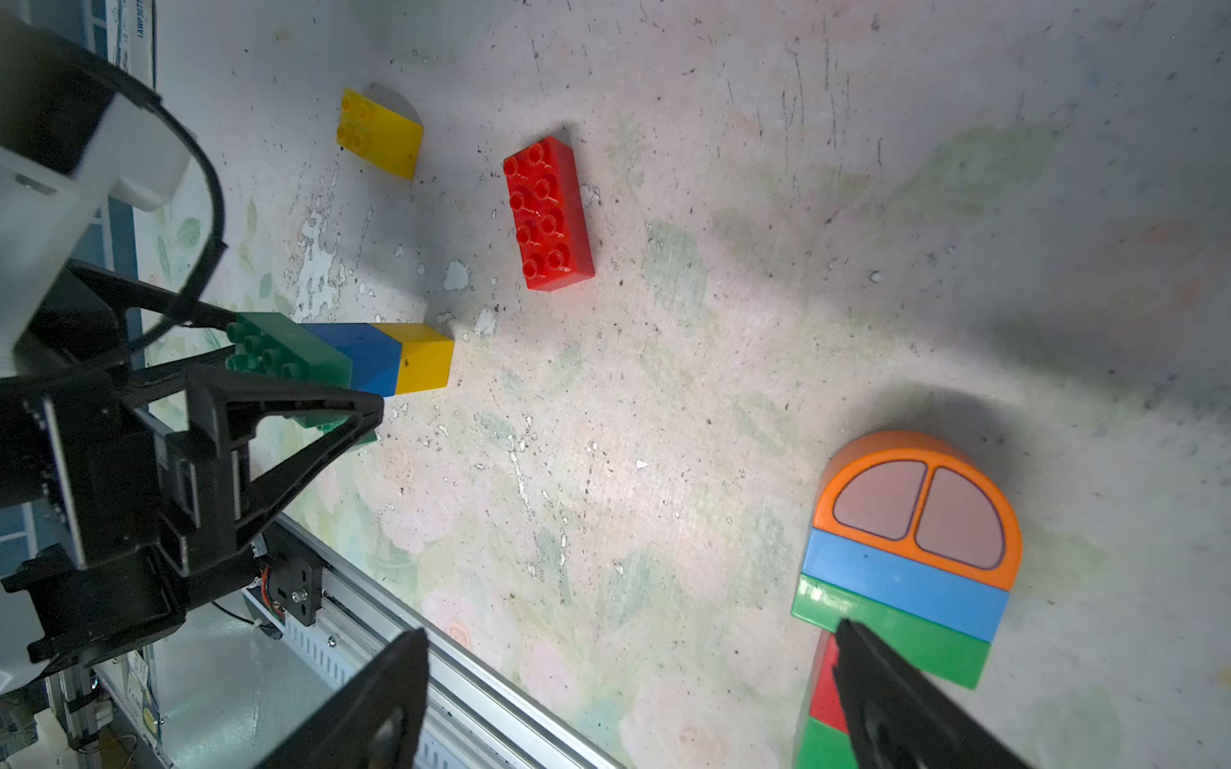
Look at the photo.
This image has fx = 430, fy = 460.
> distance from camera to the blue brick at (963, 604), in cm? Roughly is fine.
15 cm.
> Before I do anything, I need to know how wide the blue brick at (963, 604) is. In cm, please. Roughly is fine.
2 cm.
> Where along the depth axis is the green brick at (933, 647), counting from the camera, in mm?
157 mm.
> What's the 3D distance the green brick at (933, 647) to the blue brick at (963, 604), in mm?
19 mm.
